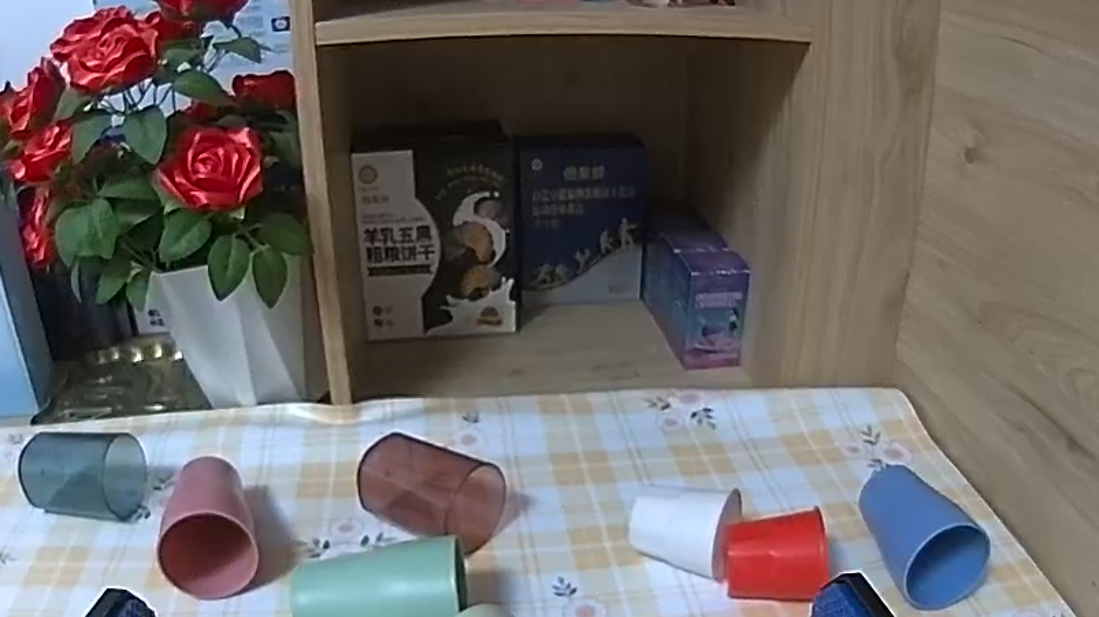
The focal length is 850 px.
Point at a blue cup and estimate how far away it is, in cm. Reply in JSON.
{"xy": [935, 546], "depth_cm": 50.9}
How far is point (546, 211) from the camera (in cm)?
93.4
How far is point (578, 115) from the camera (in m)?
0.952
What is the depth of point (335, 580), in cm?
48.1
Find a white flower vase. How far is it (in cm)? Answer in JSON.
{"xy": [251, 355], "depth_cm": 71.9}
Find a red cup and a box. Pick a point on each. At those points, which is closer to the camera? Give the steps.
Red cup: at (775, 558), depth ≈ 49.6 cm
Box: at (585, 188), depth ≈ 92.9 cm
Compare the depths: 49.6 < 92.9
Answer: red cup
